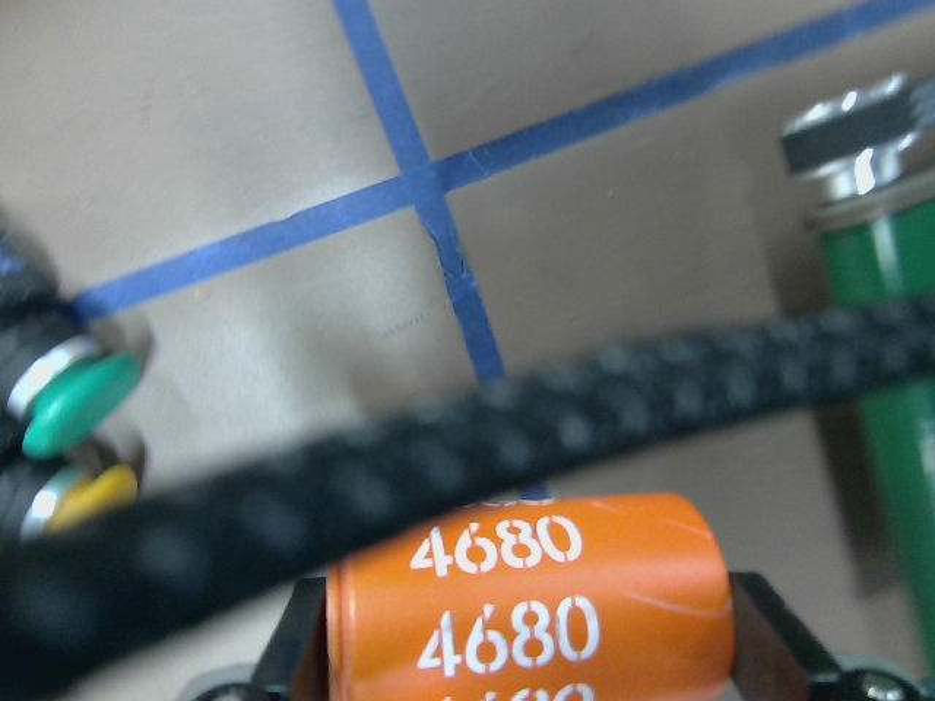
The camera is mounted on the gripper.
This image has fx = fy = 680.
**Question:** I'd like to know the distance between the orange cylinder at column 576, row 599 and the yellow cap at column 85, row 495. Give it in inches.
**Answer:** 7.2

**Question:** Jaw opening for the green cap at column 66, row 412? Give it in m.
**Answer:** 0.021

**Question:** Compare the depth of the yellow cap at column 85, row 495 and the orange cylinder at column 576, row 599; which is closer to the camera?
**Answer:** orange cylinder

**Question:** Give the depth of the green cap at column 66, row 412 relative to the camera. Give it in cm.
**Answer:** 21.9

